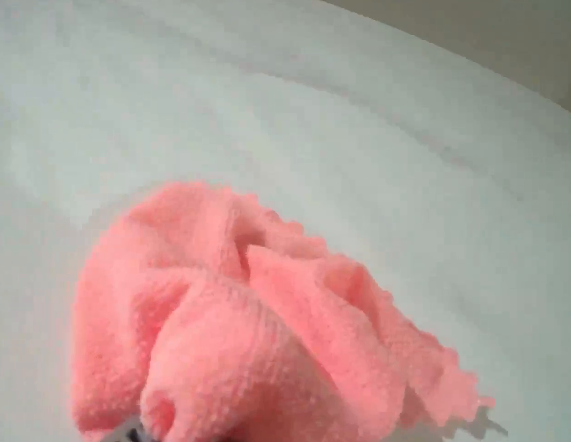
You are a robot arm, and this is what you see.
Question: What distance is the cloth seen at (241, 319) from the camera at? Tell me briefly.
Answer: Estimated at 4.1 inches.

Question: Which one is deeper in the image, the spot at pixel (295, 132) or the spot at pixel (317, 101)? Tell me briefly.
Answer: The spot at pixel (317, 101) is farther.

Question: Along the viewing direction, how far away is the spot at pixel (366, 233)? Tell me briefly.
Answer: Its depth is about 8.9 inches.

